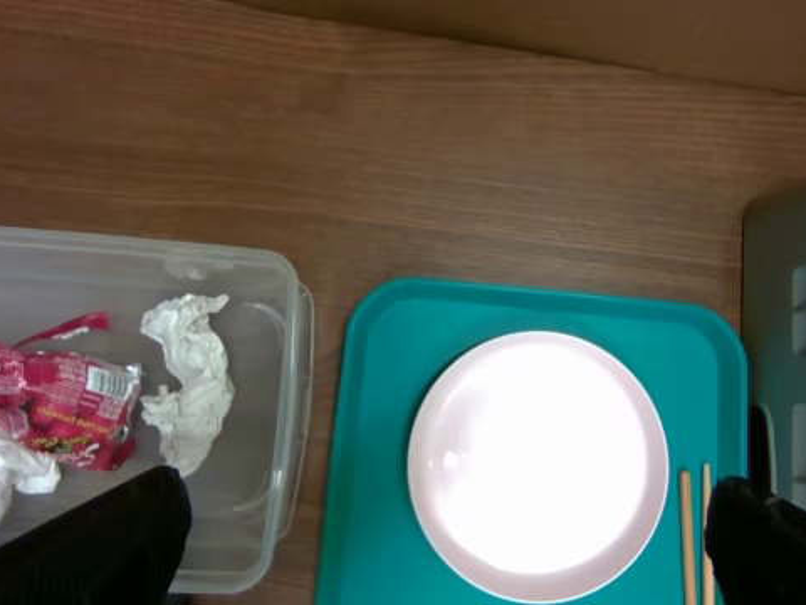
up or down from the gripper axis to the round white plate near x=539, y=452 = Down
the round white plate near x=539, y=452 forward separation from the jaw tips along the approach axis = 0.241 meters
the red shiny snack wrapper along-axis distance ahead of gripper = 0.230 meters
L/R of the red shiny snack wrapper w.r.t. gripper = Left
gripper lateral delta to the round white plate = 0.066 meters right
